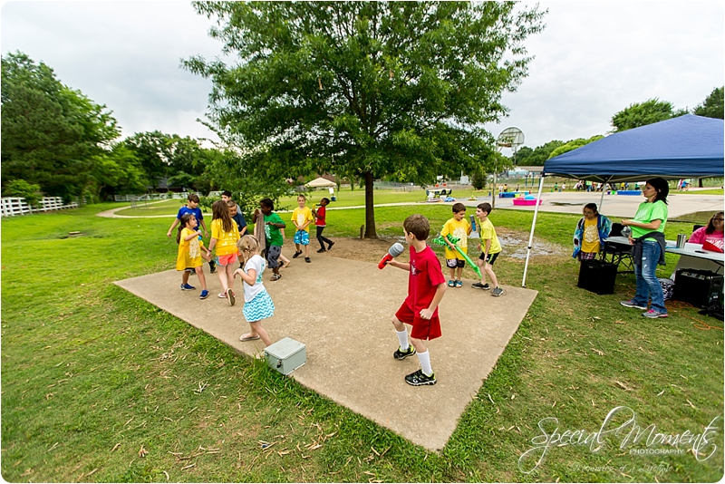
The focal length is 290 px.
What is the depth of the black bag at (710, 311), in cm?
395.9
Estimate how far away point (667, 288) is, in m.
4.52
